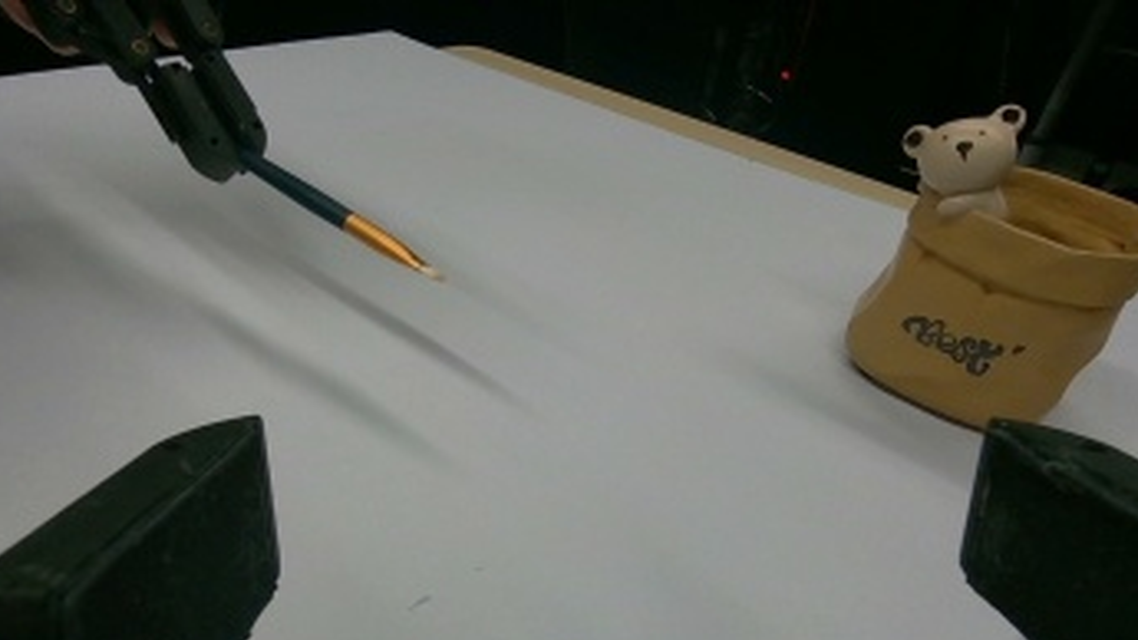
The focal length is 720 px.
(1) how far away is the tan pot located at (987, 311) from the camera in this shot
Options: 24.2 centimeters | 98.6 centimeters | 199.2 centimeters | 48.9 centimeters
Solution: 24.2 centimeters
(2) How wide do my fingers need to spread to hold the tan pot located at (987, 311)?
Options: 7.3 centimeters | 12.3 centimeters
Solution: 7.3 centimeters
